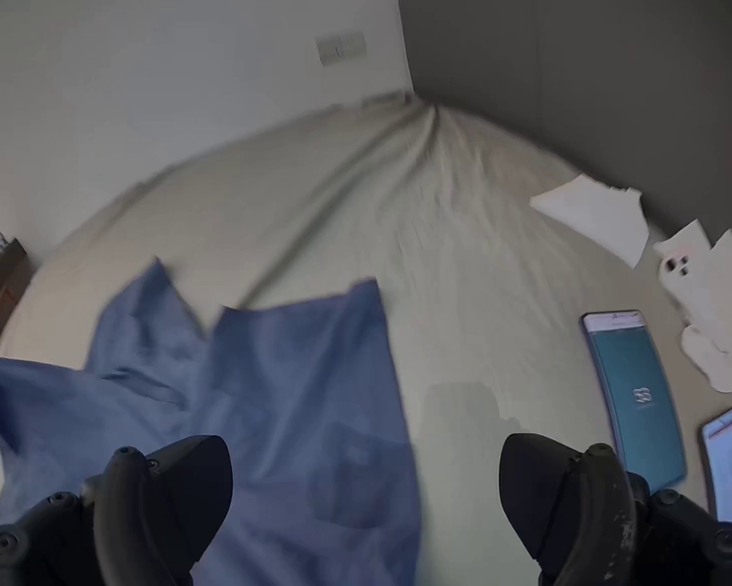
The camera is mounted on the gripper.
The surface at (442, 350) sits 21.3 centimeters from the camera.
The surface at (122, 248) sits 50.6 centimeters from the camera.
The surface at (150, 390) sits 23.2 centimeters from the camera.
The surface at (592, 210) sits 28.1 centimeters from the camera.
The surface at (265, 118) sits 95.1 centimeters from the camera.
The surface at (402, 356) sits 21.6 centimeters from the camera.
